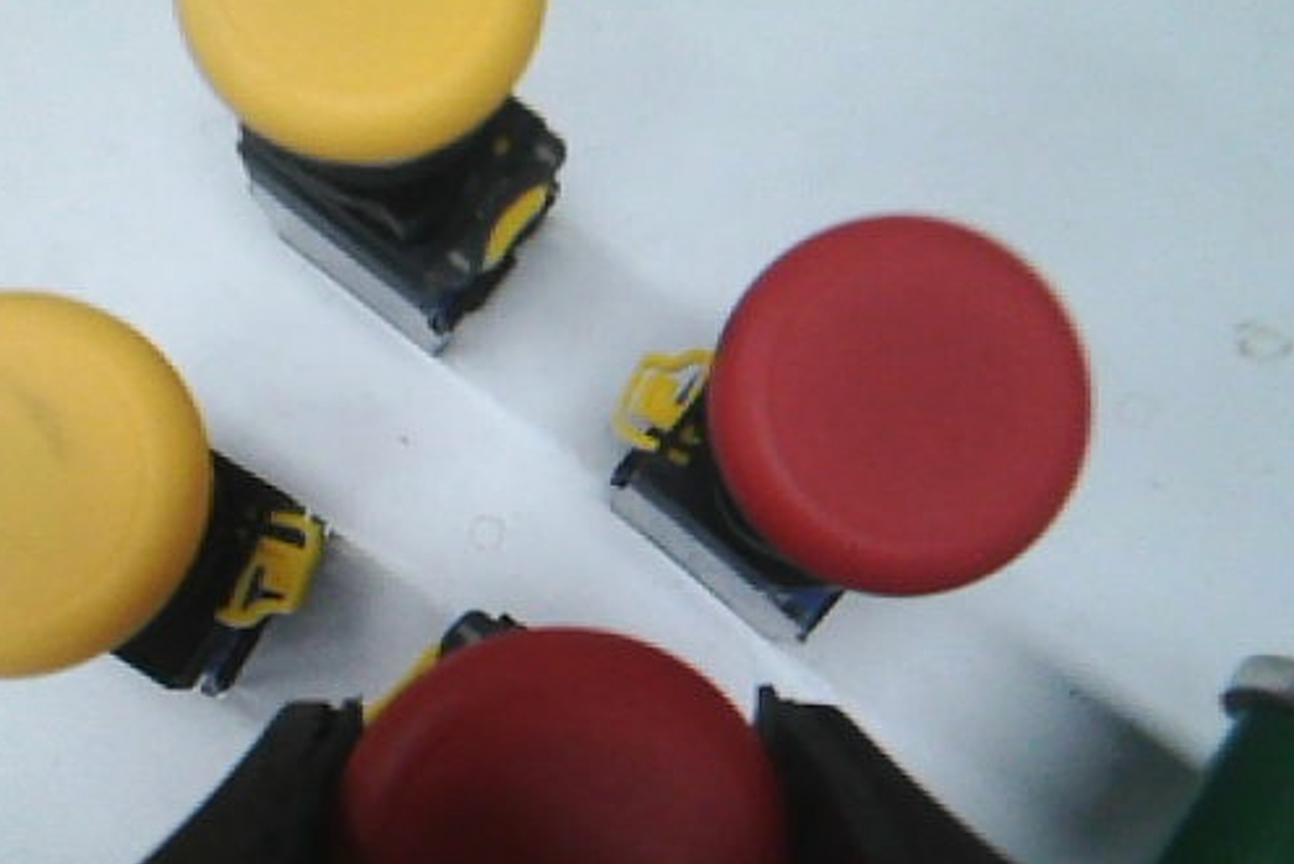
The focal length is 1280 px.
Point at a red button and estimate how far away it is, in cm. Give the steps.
Pixel: (898, 382)
Endpoints: (710, 405), (1089, 405)
Size in the image = 1089 − 710 = 379 px
Real size ≈ 3.8 cm
Depth = focal length × real size ÷ size in the image = 1280 × 3.8 ÷ 379 = 12.8 cm
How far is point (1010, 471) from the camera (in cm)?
12.8
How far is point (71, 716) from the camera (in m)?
0.195
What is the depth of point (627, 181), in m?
0.210
